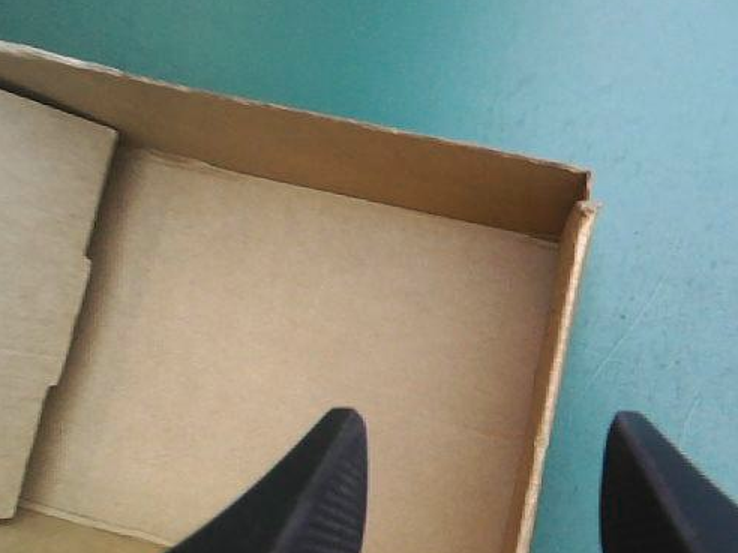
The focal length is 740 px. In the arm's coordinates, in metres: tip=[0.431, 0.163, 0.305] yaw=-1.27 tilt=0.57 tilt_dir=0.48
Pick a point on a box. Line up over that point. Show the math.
Box: at (294, 264)
Spot straight below the gripper: (530, 435)
Gap right in the picture ≈ -0.115 m
Gap up in the picture ≈ 0.080 m
Picture right, in the arm's axes = (cos(yaw), sin(yaw)) = (cos(-1.27), sin(-1.27)) = (0.296, -0.955)
Picture up, in the arm's axes = (-sin(yaw), cos(yaw)) = (0.955, 0.296)
Move = gap right * picture right + gap up * picture up = -0.115 * (0.296, -0.955) + 0.080 * (0.955, 0.296) = (0.042, 0.134) m
New position = tip + move = (0.431, 0.163) + (0.042, 0.134) = (0.473, 0.297) m
Distance to move = sqrt(0.042^2 + 0.134^2) = 0.140 m
Lined up already (within 0.02 m)? 0.140 >= 0.02, so no
